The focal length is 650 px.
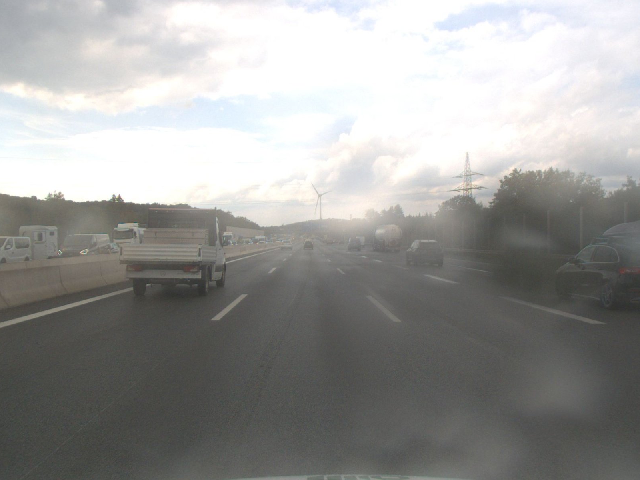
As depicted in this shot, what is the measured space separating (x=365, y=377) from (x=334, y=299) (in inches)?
375

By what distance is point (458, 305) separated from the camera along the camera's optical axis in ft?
50.0

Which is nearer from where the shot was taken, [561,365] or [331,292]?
[561,365]

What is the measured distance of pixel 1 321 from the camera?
38.9 ft

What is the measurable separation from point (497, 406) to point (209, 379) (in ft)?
9.82

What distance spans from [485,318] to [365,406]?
7316 mm

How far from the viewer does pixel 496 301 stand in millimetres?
16527

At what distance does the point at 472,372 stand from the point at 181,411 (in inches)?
133

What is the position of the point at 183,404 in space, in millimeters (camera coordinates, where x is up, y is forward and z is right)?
(-1441, 5947, -1251)

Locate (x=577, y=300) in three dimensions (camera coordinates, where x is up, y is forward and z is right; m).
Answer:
(-1.50, 16.80, 6.72)

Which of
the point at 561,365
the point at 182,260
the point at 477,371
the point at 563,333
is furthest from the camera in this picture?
the point at 182,260

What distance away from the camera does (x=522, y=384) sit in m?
6.85

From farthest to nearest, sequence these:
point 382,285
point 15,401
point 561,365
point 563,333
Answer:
point 382,285, point 563,333, point 561,365, point 15,401

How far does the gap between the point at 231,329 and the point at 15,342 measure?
3.25m

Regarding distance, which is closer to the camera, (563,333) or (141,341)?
(141,341)

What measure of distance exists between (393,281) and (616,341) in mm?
14419

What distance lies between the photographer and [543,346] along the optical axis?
30.2ft

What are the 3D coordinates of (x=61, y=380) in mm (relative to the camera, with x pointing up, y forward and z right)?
(-1417, 6854, -2737)

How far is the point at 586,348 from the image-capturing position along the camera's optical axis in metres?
9.15

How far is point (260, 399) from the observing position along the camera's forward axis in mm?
6069

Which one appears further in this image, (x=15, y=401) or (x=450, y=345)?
(x=450, y=345)

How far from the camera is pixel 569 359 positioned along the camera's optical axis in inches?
325

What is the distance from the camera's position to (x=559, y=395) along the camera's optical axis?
249 inches
